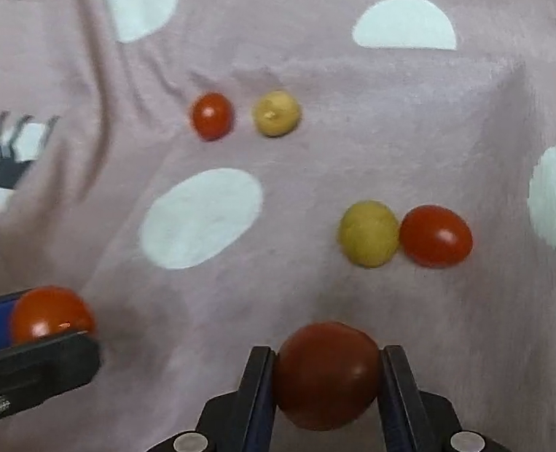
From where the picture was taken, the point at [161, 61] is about 11 inches away.
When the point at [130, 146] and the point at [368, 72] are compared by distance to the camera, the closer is the point at [368, 72].
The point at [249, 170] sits 10 inches from the camera.
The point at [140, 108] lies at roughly 12 inches from the camera.
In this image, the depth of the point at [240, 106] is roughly 11 inches.
